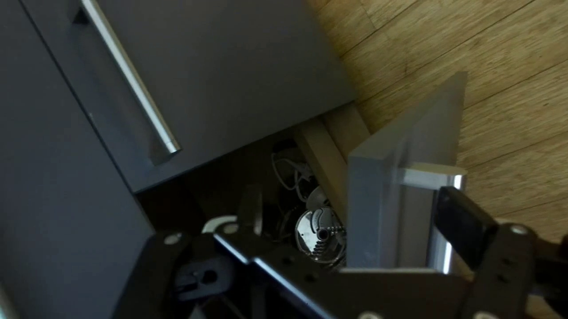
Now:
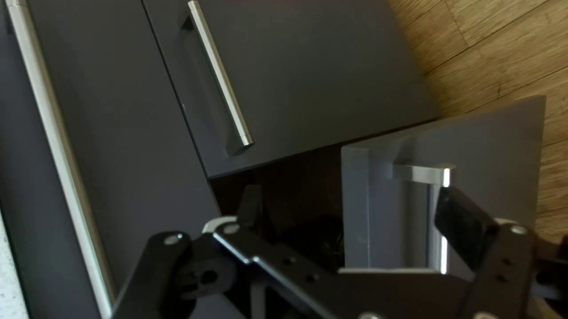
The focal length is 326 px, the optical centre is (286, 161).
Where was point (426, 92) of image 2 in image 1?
[343, 75]
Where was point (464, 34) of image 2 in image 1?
[371, 17]
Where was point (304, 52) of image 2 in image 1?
[222, 43]
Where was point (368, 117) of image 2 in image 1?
[293, 106]
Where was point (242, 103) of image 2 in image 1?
[160, 105]
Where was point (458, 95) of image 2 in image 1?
[371, 76]
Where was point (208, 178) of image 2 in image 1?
[134, 193]
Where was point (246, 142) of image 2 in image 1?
[172, 149]
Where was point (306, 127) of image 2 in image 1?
[234, 124]
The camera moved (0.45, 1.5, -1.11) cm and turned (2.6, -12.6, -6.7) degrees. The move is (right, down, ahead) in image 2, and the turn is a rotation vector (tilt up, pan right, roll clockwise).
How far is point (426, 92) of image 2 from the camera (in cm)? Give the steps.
Same point in image 1: (343, 75)
Lens distortion: small
Without the rotation = (343, 75) rotated by (-2.6, 12.6, 6.7) degrees = (430, 97)
Disparity in y = 97 − 92 = 5 px, too small to triangulate
Depth ≈ 73.8 cm
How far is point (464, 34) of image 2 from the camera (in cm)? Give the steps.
Same point in image 1: (371, 17)
Lens distortion: small
Without the rotation = (371, 17) rotated by (-2.6, 12.6, 6.7) degrees = (468, 38)
Disparity in x = 468 − 464 = 4 px, too small to triangulate
Depth ≈ 75.8 cm
